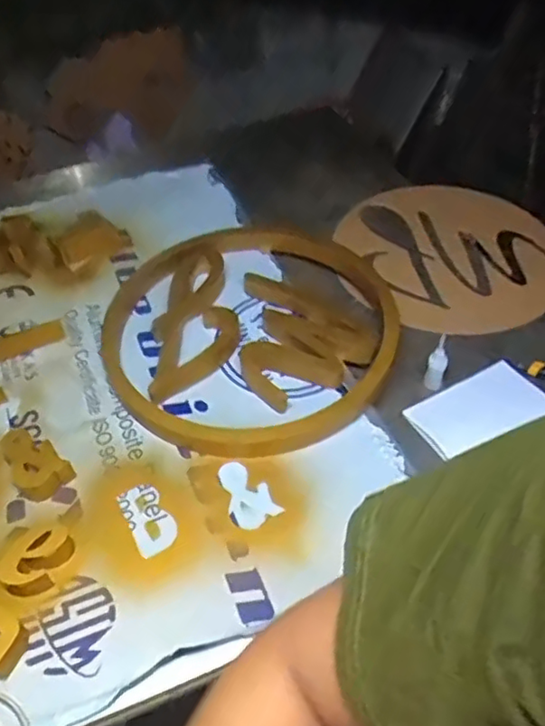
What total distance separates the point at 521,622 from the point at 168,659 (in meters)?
0.612

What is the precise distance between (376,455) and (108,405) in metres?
0.425

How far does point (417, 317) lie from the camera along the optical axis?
1.343m

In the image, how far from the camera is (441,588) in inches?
9.85

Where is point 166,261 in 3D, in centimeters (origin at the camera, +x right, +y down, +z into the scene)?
(-20.7, -19.8, 119.8)

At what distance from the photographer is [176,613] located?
2.548 feet

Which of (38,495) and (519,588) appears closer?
(519,588)

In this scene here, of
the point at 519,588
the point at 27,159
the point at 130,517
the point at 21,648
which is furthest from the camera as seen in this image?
the point at 27,159

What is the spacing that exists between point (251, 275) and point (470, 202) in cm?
53.0

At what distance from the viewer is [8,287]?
1.172m

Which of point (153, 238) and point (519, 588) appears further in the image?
point (153, 238)

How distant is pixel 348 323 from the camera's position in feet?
3.421

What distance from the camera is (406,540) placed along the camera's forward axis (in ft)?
0.919

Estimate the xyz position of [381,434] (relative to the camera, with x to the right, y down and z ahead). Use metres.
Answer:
(0.163, 0.107, 0.938)

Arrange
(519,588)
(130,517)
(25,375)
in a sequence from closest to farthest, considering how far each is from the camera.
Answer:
(519,588) < (130,517) < (25,375)

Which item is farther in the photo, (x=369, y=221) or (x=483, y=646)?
(x=369, y=221)

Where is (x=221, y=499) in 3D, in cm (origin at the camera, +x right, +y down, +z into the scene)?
(-7.2, 19.2, 87.8)

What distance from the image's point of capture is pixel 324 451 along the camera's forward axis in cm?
89.5

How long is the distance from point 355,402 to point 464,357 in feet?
0.758

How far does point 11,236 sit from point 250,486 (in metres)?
0.768

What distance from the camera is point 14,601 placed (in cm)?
77.8

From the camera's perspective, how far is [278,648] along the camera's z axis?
13.57 inches

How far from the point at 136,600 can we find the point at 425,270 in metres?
0.795
